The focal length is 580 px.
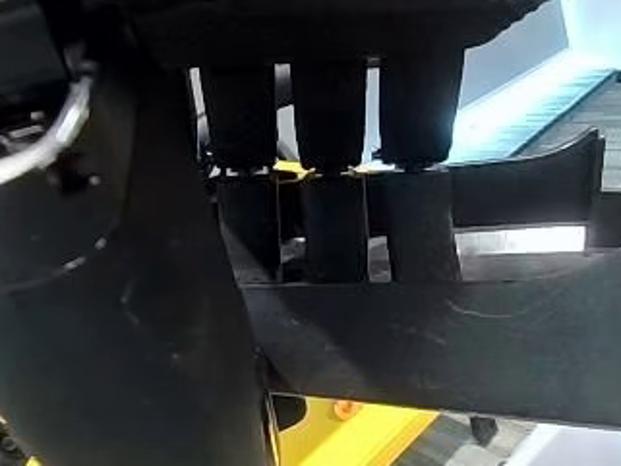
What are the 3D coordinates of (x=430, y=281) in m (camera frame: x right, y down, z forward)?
(0.018, 0.007, 0.092)

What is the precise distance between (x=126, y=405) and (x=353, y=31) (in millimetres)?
53

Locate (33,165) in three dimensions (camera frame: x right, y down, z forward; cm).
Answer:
(-2.5, -0.6, 5.1)

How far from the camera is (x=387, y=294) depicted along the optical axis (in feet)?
0.298

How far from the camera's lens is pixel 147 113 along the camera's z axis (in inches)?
2.43

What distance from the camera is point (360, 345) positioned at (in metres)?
0.093

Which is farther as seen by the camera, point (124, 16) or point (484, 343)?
point (484, 343)

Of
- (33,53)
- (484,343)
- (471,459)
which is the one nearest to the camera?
(33,53)

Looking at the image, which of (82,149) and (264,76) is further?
(264,76)

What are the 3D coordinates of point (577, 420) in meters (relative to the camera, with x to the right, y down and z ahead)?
(0.041, 0.029, 0.093)

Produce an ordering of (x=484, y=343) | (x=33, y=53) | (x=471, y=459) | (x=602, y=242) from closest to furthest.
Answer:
(x=33, y=53) < (x=484, y=343) < (x=602, y=242) < (x=471, y=459)

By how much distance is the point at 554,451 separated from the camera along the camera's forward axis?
527mm

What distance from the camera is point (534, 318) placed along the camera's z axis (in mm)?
89

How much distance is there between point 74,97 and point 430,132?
60 mm

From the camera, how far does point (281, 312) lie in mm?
94

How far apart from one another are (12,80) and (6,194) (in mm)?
11

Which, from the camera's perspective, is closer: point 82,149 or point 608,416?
point 82,149

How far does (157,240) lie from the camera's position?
0.063 metres

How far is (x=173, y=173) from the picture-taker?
65mm

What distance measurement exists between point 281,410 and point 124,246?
0.056 m

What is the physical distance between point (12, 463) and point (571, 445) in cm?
47.9

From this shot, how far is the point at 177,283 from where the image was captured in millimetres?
66

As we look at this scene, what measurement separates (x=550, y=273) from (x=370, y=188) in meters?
0.033
